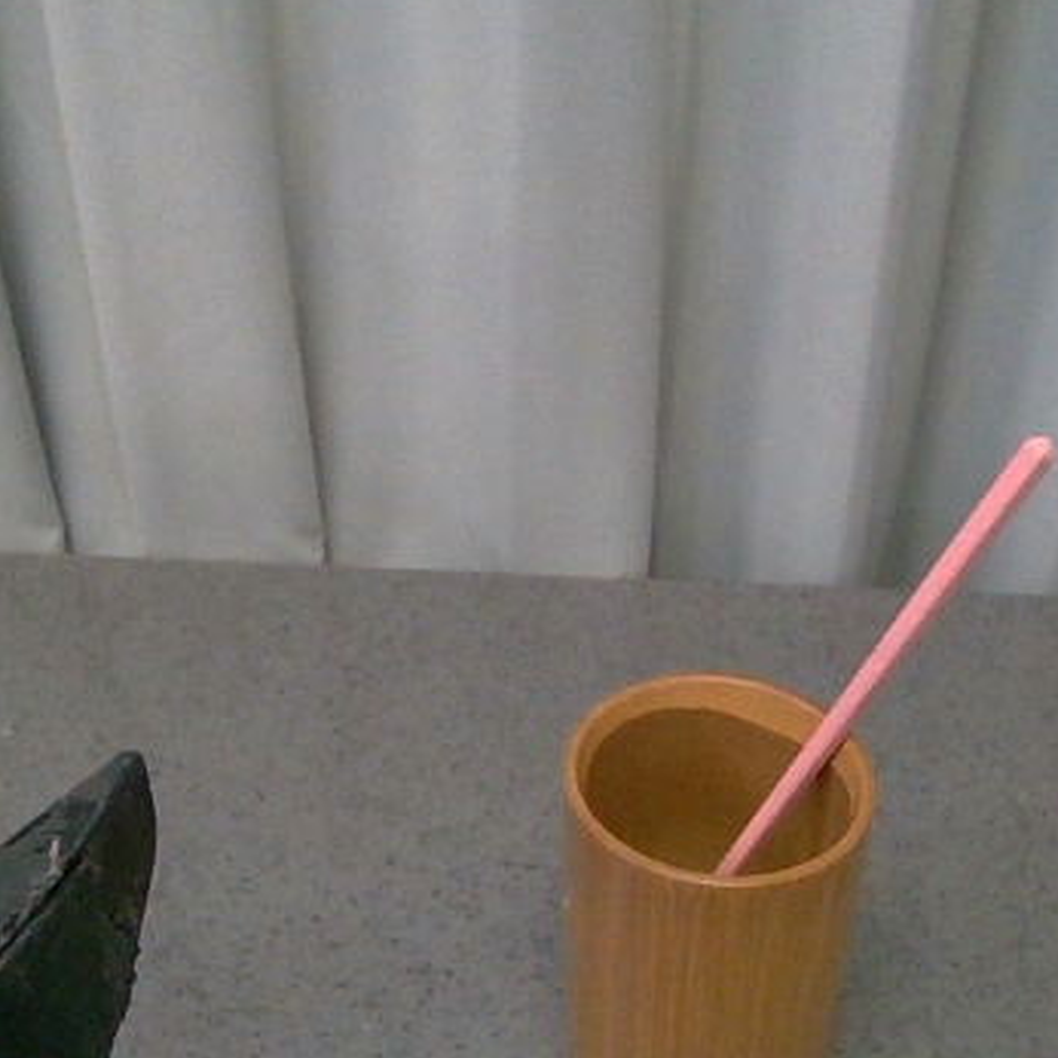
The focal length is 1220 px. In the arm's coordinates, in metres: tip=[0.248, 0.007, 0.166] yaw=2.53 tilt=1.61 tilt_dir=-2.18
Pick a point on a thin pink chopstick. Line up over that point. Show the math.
Thin pink chopstick: pixel (1028, 466)
Where the gripper would land: below the picture
Error right in the picture ≈ 0.109 m
Error up in the picture ≈ 0.188 m
Picture right, in the arm's axes = (cos(yaw), sin(yaw)) = (cos(2.53), sin(2.53)) = (-0.819, 0.574)
Picture up, in the arm's axes = (-sin(yaw), cos(yaw)) = (-0.574, -0.819)
Move = error right · picture right + error up · picture up = 0.109 · (-0.819, 0.574) + 0.188 · (-0.574, -0.819) = (-0.197, -0.091) m
Target = tip + move = (0.248, 0.007) + (-0.197, -0.091) = (0.051, -0.084) m
Distance to move = √((-0.197)² + (-0.091)²) = 0.217 m
Already lined up (within 0.02 m)? 0.217 ≥ 0.02, so no
